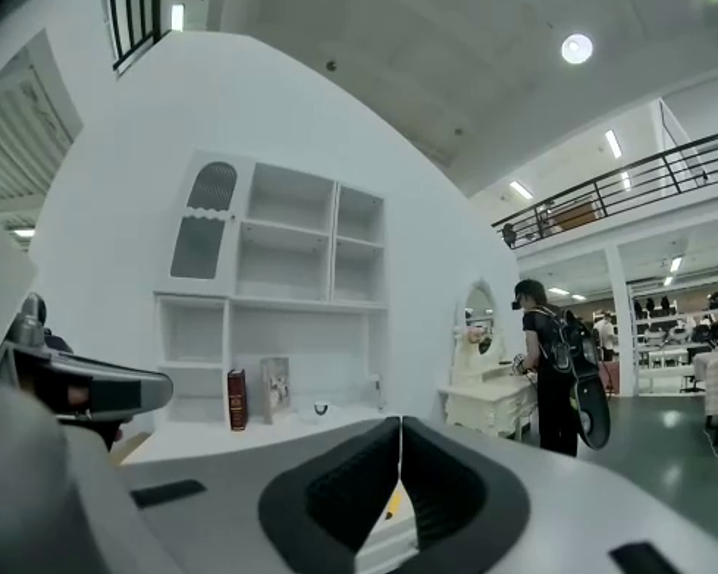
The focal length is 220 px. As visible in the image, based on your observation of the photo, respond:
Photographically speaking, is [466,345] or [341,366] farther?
[466,345]

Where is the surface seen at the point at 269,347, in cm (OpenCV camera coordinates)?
(-45.5, 29.2, 107.5)

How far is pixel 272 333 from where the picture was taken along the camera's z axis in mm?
1097

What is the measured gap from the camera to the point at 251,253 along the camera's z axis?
1.14 meters

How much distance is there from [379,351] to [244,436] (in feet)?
2.43

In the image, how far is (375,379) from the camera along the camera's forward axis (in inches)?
42.24

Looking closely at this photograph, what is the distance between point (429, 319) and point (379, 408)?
2.444 feet

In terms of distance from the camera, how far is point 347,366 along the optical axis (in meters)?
1.21

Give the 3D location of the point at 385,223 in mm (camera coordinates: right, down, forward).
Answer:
(141, -355, 1219)

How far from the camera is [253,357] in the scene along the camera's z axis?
1031mm

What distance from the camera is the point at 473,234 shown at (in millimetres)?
1962

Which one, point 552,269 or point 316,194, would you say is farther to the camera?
point 552,269

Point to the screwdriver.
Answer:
(392, 507)

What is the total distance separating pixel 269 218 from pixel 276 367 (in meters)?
0.79

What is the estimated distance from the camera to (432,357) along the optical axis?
4.719 feet

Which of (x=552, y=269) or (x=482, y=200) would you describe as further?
(x=482, y=200)

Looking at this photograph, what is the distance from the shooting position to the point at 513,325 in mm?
1932

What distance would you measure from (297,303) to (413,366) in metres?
0.86
